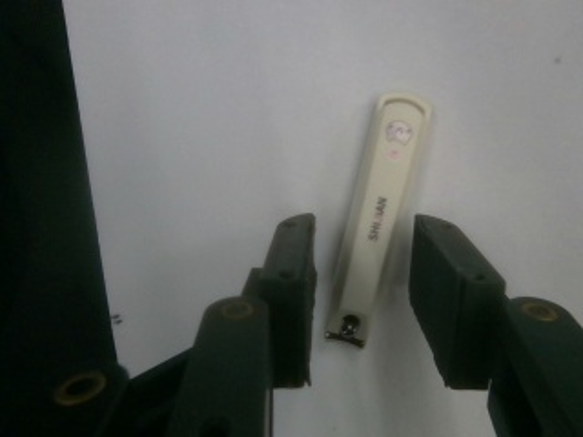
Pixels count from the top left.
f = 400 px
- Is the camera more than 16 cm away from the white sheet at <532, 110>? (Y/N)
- N.
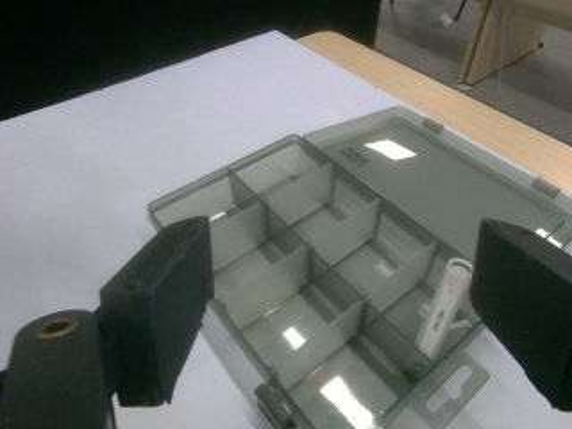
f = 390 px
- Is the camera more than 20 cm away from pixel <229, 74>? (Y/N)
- Y.
